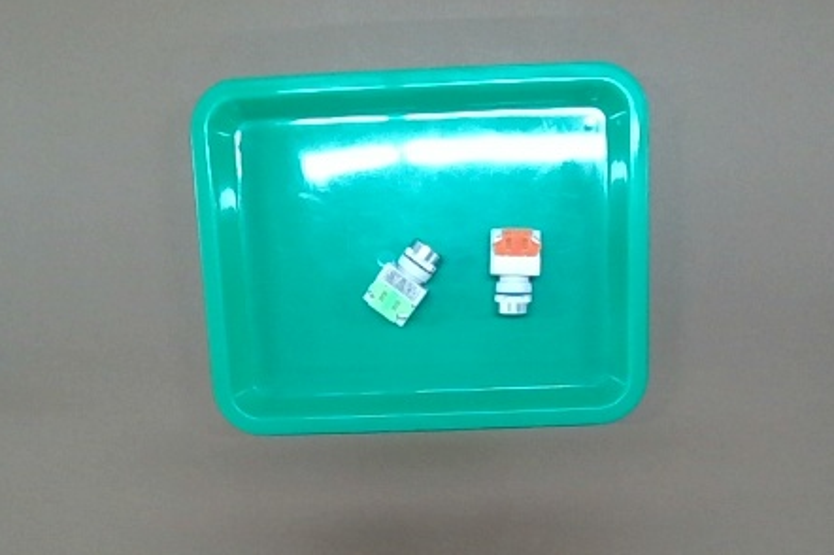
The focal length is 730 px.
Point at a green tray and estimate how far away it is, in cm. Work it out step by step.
Pixel: (323, 170)
Opposite edges: (202, 257), (647, 241)
Apparent span = sqrt((647 - 202)**2 + (257 - 241)**2) = 445 px
Physical span ~ 33.0 cm
Distance from the camera = focal length * physical span / apparent span = 730 * 33.0 / 445 = 54.1 cm
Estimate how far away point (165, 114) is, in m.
0.556
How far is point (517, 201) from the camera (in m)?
0.560
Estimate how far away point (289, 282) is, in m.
0.574
